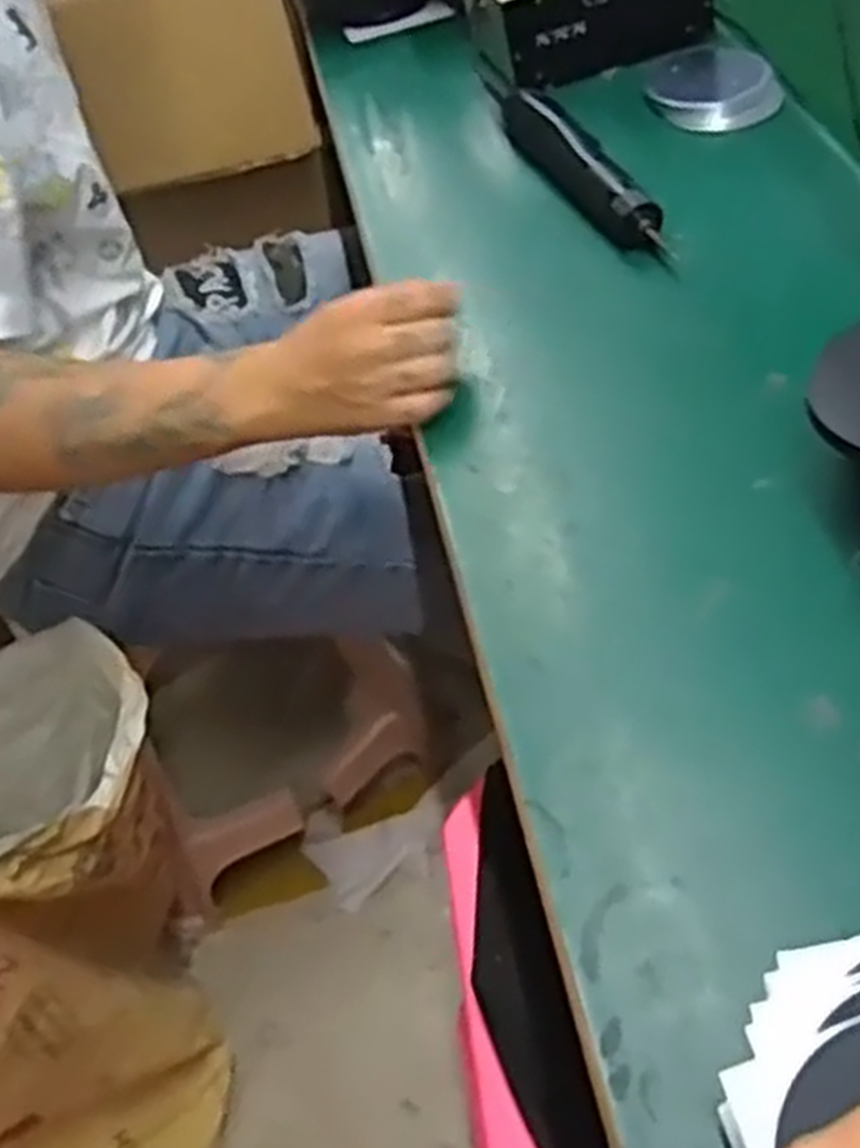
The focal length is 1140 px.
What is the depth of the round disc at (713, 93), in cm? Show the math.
Opposite edges: (642, 87), (782, 87)
Physical span parallel to the image plane ≈ 11.0 cm
Apparent span = 782 - 642 = 140 px
Depth = focal length * physical span / apparent span = 1140 * 11.0 / 140 = 89.6 cm
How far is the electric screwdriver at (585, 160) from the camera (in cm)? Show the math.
Opposite edges: (478, 72), (668, 254)
Physical span parallel to the image plane ≈ 19.0 cm
Apparent span = sqrt((668 - 478)^2 + (254 - 72)^2) = 263 px
Depth = focal length * physical span / apparent span = 1140 * 19.0 / 263 = 82.4 cm
